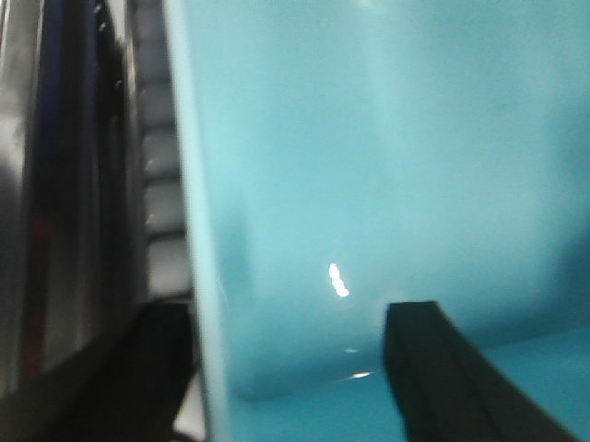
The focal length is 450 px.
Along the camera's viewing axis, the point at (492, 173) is 22 cm out.
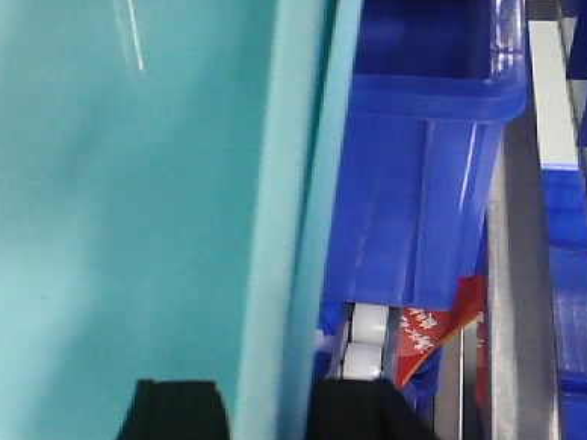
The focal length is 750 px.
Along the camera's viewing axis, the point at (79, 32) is 23 cm out.
